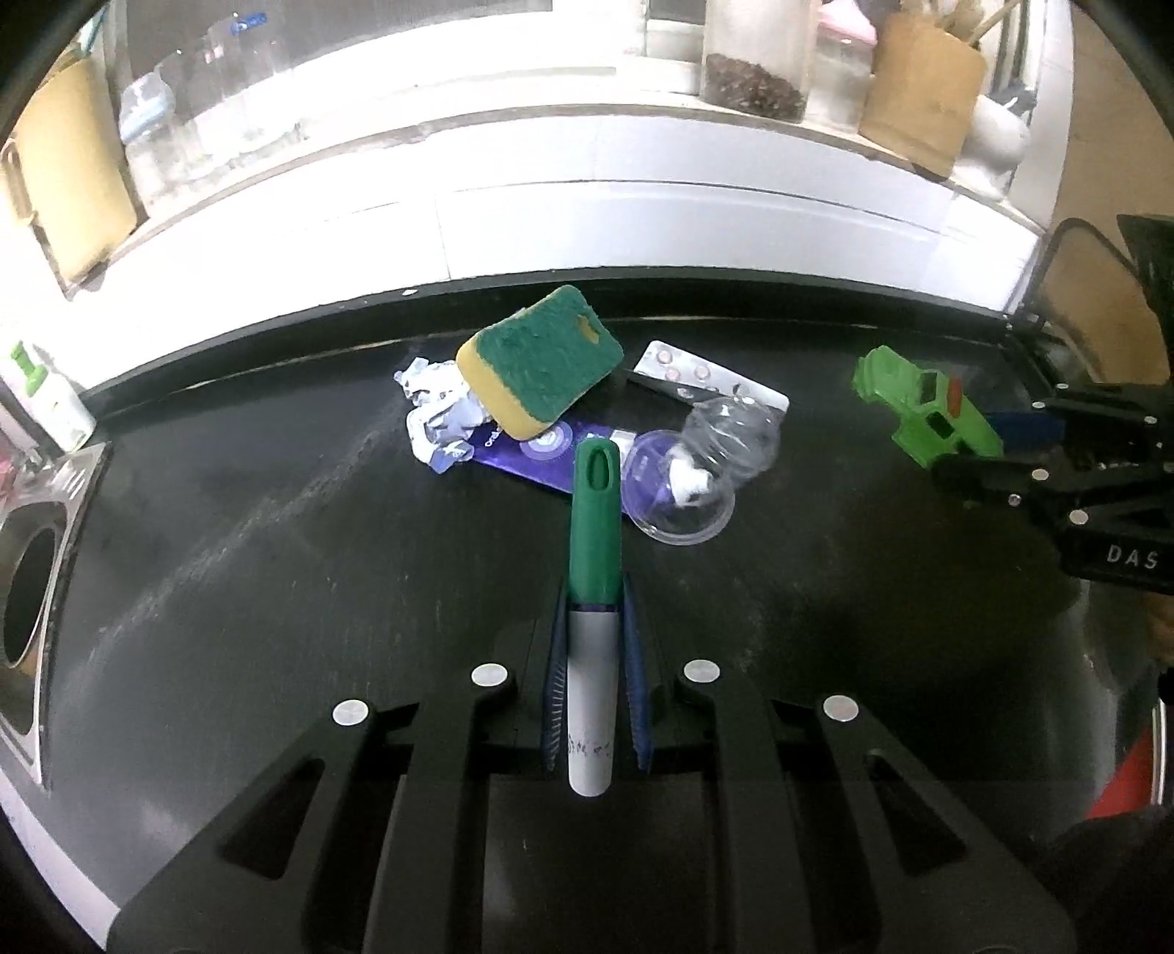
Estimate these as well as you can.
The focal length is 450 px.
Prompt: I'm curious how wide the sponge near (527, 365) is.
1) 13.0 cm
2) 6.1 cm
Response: 2) 6.1 cm

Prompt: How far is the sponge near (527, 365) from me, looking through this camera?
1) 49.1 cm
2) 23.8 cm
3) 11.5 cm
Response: 2) 23.8 cm

